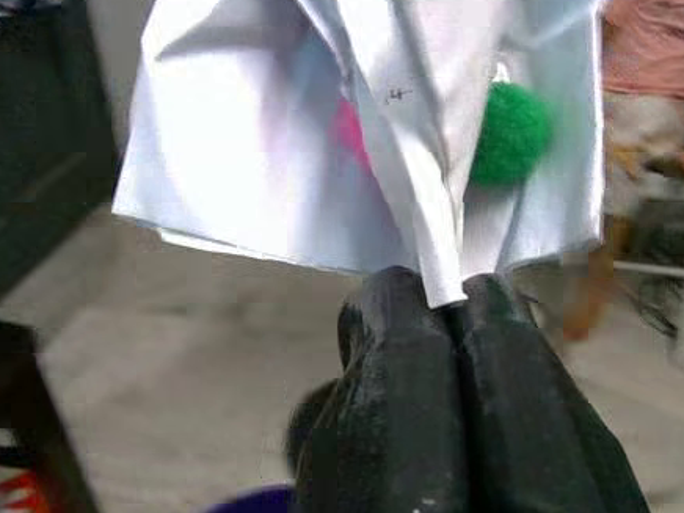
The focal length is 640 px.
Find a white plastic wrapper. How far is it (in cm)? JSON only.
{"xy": [435, 14], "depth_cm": 10.0}
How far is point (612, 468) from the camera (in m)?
0.06
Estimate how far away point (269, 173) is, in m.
0.12
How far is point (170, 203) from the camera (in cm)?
11.5
